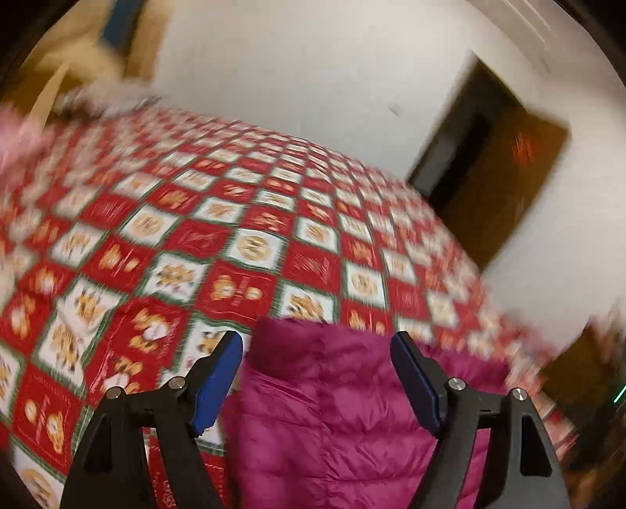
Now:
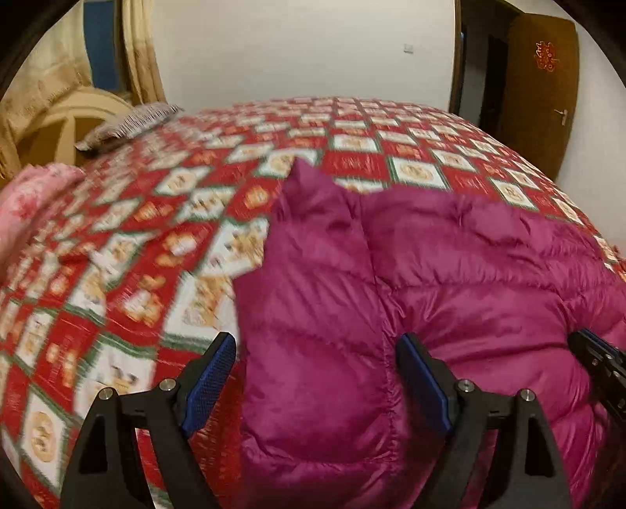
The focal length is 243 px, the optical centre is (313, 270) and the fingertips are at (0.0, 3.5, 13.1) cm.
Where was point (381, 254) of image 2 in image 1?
[326, 401]
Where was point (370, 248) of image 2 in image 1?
[318, 395]
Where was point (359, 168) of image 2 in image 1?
[316, 275]
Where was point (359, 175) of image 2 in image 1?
[315, 286]
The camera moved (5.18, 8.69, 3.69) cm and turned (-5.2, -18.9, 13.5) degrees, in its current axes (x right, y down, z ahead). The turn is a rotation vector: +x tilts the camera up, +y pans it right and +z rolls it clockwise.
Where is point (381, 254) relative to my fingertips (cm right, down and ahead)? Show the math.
In image 1: (326, 401)
Lens distortion: too large to triangulate
Depth: about 15.4 cm
Right of the camera = (x - centre x) * depth / focal length = (381 - 313) * 15.4 / 243 = 4.3 cm
Down from the camera = (y - centre y) * depth / focal length = (254 - 270) * 15.4 / 243 = -1.0 cm
Offset = (right, down, depth) - fingertips = (4.3, -1.0, 15.4) - (0.0, 3.5, 13.1) = (4.3, -4.5, 2.3) cm
If I closed now, would that point be between the fingertips? no
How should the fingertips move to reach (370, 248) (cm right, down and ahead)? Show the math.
In image 1: (318, 395)
Lens distortion: too large to triangulate
Depth: about 16.3 cm
Right of the camera = (x - centre x) * depth / focal length = (370 - 313) * 16.3 / 243 = 3.8 cm
Down from the camera = (y - centre y) * depth / focal length = (248 - 270) * 16.3 / 243 = -1.5 cm
Offset = (right, down, depth) - fingertips = (3.8, -1.5, 16.3) - (0.0, 3.5, 13.1) = (3.8, -5.0, 3.2) cm
If I closed now, would that point be between the fingertips? no
